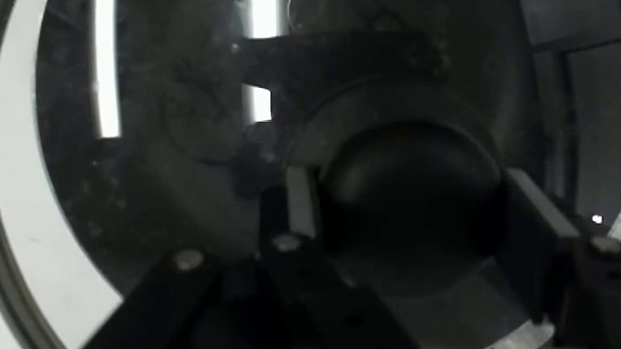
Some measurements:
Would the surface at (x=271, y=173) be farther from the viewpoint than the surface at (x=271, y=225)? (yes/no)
Yes.
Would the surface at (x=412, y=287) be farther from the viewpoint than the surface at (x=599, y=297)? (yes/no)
Yes.
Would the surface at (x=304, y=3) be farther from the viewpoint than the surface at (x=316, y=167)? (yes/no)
Yes.
